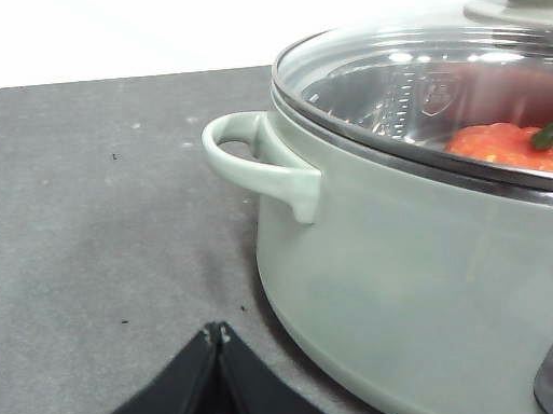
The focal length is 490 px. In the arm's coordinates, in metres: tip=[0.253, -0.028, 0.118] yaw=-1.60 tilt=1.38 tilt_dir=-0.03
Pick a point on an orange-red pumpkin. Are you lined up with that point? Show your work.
Orange-red pumpkin: at (499, 143)
Going straight down, the gripper lands: below the picture
Offset right in the picture ≈ 0.146 m
Offset up in the picture ≈ 0.141 m
Picture right, in the arm's axes = (cos(yaw), sin(yaw)) = (cos(-1.60), sin(-1.60)) = (-0.029, -1.000)
Picture up, in the arm's axes = (-sin(yaw), cos(yaw)) = (1.000, -0.029)
Move = offset right * picture right + offset up * picture up = 0.146 * (-0.029, -1.000) + 0.141 * (1.000, -0.029) = (0.137, -0.150) m
Goal = tip + move = (0.253, -0.028) + (0.137, -0.150) = (0.390, -0.178) m
Distance to move = sqrt(0.137^2 + (-0.150)^2) = 0.203 m
Lined up (within 0.02 m)? 0.203 >= 0.02, so no
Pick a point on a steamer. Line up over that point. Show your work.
Steamer: at (403, 271)
Going straight down, the gripper lands: below the picture
Offset right in the picture ≈ 0.069 m
Offset up in the picture ≈ 0.048 m
Picture right, in the arm's axes = (cos(yaw), sin(yaw)) = (cos(-1.60), sin(-1.60)) = (-0.029, -1.000)
Picture up, in the arm's axes = (-sin(yaw), cos(yaw)) = (1.000, -0.029)
Move = offset right * picture right + offset up * picture up = 0.069 * (-0.029, -1.000) + 0.048 * (1.000, -0.029) = (0.046, -0.070) m
Goal = tip + move = (0.253, -0.028) + (0.046, -0.070) = (0.299, -0.098) m
Distance to move = sqrt(0.046^2 + (-0.070)^2) = 0.084 m
Lined up before moving (within 0.02 m)? 0.084 >= 0.02, so no
